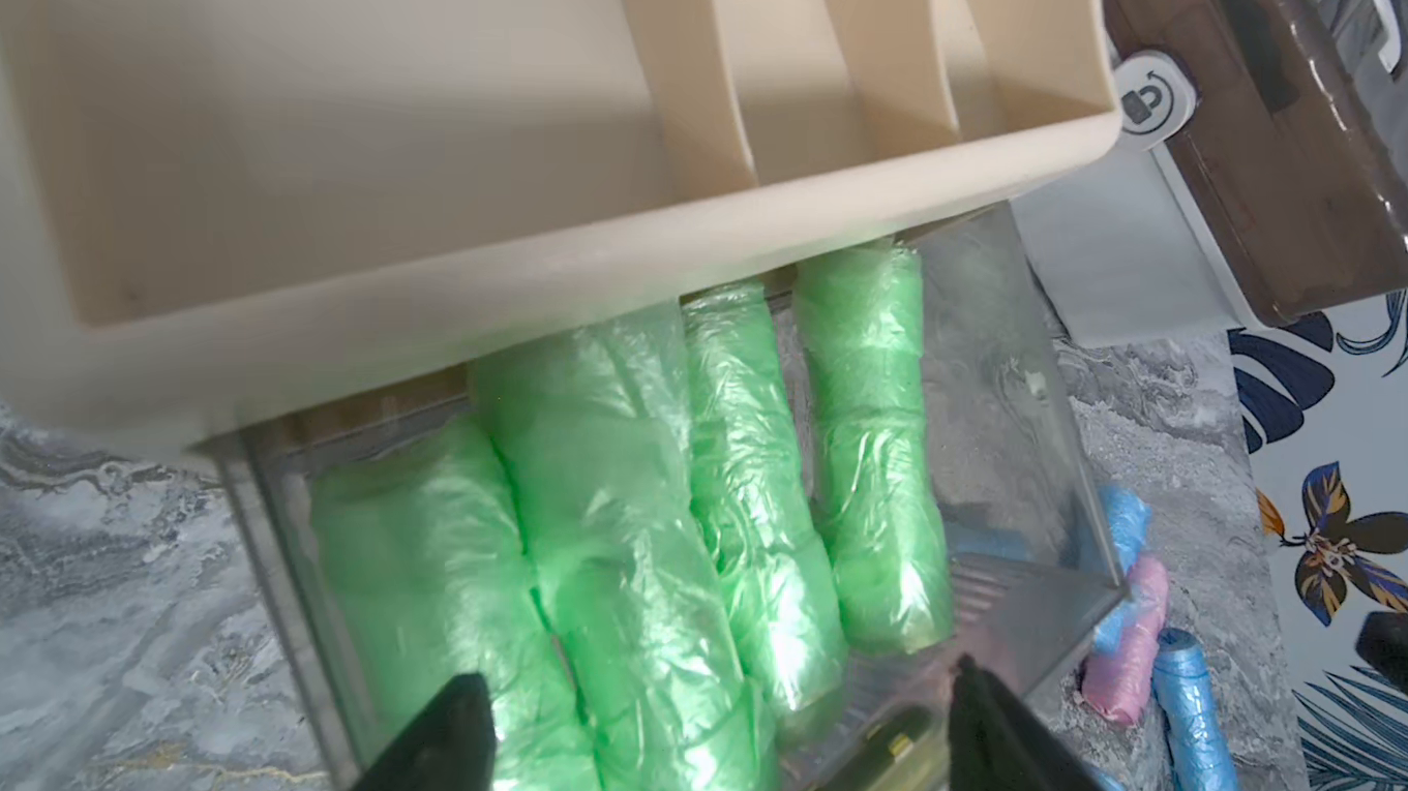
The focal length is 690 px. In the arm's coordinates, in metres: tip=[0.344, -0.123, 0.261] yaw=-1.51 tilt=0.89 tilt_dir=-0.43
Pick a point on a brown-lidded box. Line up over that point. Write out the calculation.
Brown-lidded box: pixel (1256, 55)
Spot straight below the gripper: (605, 661)
Gap right in the picture ~ 0.365 m
Gap up in the picture ~ 0.257 m
Picture right, in the arm's axes = (cos(yaw), sin(yaw)) = (cos(-1.51), sin(-1.51)) = (0.061, -0.998)
Picture up, in the arm's axes = (-sin(yaw), cos(yaw)) = (0.998, 0.061)
Move = gap right * picture right + gap up * picture up = 0.365 * (0.061, -0.998) + 0.257 * (0.998, 0.061) = (0.279, -0.349) m
Target = tip + move = (0.344, -0.123) + (0.279, -0.349) = (0.623, -0.472) m
Length of the move = sqrt(0.279**2 + (-0.349)**2) = 0.447 m
Already lined up (within 0.02 m)? 0.447 >= 0.02, so no
